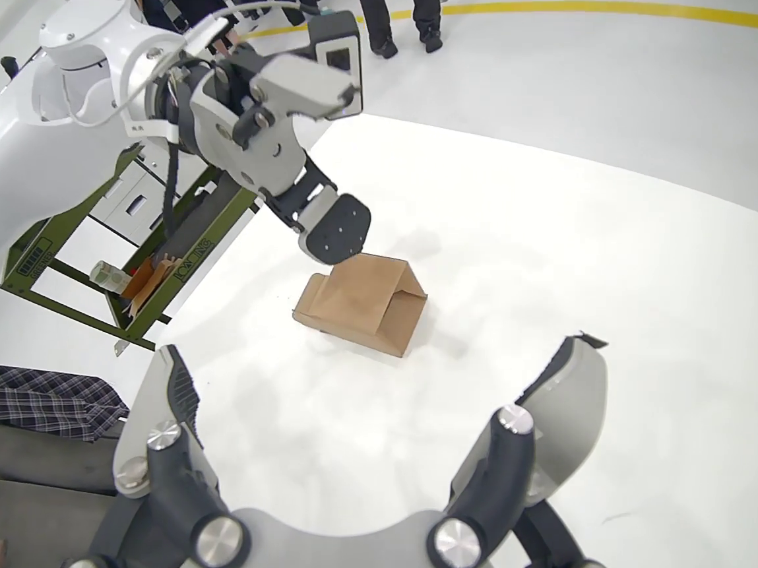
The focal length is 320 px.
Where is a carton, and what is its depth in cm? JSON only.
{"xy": [363, 300], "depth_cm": 31.2}
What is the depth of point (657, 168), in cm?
87.3
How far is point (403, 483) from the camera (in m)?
0.308
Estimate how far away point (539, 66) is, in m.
1.222
